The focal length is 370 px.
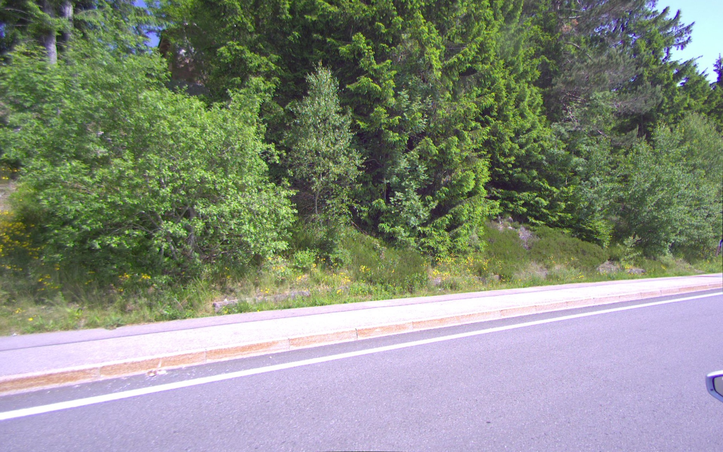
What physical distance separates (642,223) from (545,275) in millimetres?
7616

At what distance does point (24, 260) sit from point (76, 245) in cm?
80

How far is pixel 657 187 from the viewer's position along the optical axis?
57.5 ft

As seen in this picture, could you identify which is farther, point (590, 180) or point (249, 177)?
point (590, 180)

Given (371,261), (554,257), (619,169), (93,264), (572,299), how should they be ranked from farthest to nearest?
(619,169), (554,257), (371,261), (572,299), (93,264)

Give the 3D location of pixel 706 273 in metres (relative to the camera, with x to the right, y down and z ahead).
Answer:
(12.78, 1.61, 13.83)

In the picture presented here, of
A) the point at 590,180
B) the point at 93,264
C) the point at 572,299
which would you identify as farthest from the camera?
the point at 590,180

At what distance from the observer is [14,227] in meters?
7.41

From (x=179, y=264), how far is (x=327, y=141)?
183 inches

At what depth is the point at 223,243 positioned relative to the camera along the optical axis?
8708mm

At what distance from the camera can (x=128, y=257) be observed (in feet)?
24.5

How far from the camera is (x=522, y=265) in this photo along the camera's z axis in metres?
13.1

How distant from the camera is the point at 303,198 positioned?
12369mm

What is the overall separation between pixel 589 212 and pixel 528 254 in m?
5.16

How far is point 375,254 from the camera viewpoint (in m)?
10.9

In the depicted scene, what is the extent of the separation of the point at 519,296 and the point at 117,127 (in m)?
8.79

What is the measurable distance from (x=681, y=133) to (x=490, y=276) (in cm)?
1749

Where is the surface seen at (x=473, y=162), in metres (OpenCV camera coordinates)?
(3.92, -2.28, 13.27)

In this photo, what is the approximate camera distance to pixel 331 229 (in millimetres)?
9853

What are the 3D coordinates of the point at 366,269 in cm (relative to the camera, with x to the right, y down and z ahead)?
(5, 105, 1000)

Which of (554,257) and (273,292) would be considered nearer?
(273,292)

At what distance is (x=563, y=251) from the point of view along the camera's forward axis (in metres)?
14.9

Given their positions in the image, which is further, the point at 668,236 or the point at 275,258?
the point at 668,236
